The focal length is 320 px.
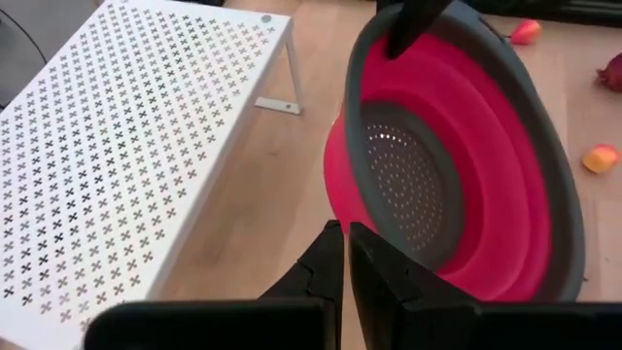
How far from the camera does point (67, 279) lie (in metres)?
0.205

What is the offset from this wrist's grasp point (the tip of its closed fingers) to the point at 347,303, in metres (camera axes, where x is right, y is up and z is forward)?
(0.023, -0.104, 0.200)

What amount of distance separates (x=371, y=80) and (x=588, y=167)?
30.5 cm

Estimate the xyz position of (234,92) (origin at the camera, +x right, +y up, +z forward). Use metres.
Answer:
(-0.067, 0.073, 0.268)

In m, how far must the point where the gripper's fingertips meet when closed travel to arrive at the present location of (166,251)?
0.148

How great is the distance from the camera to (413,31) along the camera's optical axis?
187 mm

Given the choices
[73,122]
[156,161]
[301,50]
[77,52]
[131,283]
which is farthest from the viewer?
[301,50]

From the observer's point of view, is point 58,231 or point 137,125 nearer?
point 58,231

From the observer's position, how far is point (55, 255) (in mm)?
214

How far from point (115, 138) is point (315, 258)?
0.817 feet

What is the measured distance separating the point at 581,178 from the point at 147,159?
1.446 feet

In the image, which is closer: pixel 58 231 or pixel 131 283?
pixel 131 283

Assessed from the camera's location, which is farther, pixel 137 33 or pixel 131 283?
pixel 137 33

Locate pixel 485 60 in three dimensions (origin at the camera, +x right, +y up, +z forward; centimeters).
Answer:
(12.8, 8.7, 23.2)

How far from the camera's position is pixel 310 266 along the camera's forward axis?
7.2 centimetres

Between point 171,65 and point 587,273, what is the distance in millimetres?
444

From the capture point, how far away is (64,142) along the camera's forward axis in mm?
260

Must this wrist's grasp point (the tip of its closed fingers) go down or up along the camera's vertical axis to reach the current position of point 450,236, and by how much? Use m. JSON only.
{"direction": "down", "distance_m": 0.025}

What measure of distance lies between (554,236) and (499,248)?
0.118 ft

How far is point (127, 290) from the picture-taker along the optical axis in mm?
198

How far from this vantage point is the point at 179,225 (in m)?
0.215

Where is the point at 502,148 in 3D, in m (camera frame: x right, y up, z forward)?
(0.146, 0.023, 0.241)

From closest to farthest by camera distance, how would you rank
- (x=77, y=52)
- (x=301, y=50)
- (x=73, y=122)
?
(x=73, y=122)
(x=77, y=52)
(x=301, y=50)

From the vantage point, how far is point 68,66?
0.303 meters

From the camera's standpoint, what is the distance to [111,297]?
19.7 cm

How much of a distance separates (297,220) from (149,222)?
16.9 cm

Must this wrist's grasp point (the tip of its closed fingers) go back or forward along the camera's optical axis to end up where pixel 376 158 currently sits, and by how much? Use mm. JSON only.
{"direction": "forward", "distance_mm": 109}
